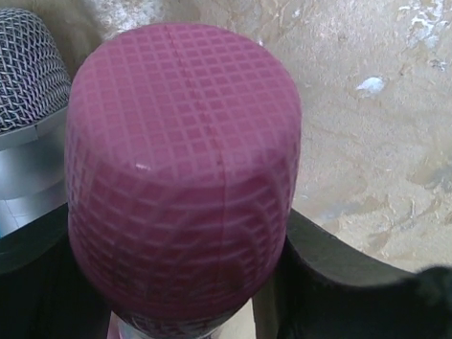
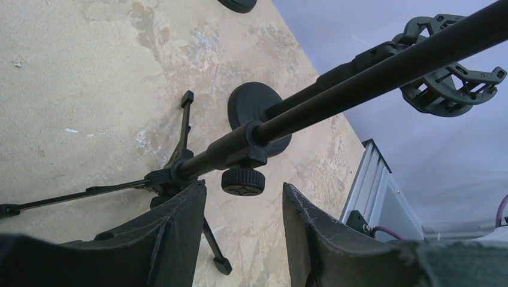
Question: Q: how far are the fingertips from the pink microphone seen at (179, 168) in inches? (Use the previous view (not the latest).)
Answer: ~3.0 inches.

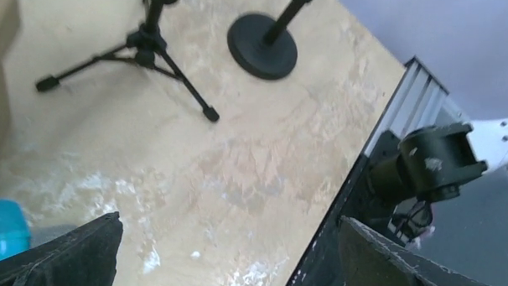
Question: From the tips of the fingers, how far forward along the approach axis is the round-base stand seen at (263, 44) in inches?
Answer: ~15.4 inches.

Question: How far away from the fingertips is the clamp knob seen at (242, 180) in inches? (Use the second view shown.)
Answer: ~1.1 inches.

